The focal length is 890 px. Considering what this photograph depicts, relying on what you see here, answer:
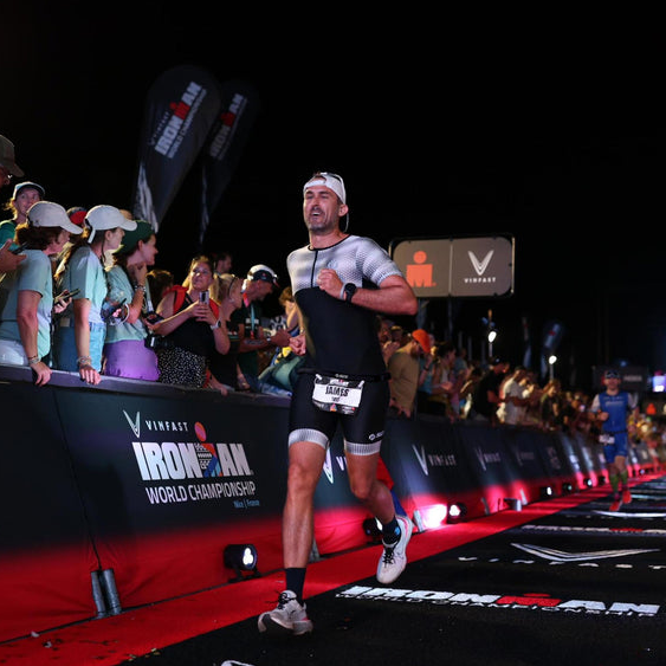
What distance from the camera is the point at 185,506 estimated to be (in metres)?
5.43

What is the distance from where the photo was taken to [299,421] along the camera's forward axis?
174 inches

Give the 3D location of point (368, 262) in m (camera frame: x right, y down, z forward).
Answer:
(0.18, -0.36, 4.54)

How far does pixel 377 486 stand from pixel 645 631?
1.59 m

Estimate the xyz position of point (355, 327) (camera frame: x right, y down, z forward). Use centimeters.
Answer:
(11, -3, 452)

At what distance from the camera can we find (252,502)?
622 cm

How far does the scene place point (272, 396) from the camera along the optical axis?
23.5 feet

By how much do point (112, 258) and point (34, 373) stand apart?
2.26 m

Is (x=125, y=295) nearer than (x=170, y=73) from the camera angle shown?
Yes

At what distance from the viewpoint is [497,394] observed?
16.0m

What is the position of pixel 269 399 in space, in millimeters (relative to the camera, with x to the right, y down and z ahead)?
(-510, 529, 7096)

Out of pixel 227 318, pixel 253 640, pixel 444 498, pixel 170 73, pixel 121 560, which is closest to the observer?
pixel 253 640

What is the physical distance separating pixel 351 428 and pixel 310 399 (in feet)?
1.00

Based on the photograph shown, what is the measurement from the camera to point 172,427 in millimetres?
5675

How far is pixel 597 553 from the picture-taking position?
7.19 m

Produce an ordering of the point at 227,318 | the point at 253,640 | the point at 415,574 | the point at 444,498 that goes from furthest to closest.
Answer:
the point at 444,498 > the point at 227,318 > the point at 415,574 > the point at 253,640

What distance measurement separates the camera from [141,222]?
22.5 feet

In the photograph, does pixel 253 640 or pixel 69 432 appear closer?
pixel 253 640

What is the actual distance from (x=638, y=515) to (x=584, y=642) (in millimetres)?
8533

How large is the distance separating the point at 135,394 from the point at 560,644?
289cm

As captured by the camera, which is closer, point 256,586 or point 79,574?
point 79,574

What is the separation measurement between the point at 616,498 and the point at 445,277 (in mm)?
7188

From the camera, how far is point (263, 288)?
8.71 metres
